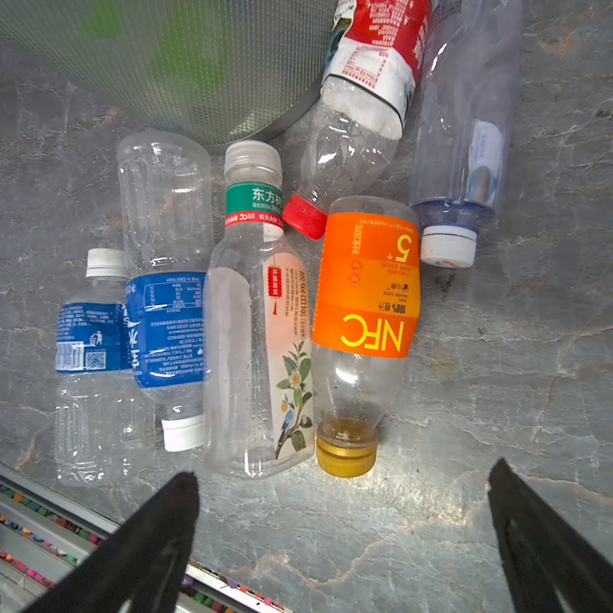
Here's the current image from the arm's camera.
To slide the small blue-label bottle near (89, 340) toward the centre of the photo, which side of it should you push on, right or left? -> left
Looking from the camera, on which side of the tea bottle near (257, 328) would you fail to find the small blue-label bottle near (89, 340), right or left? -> right
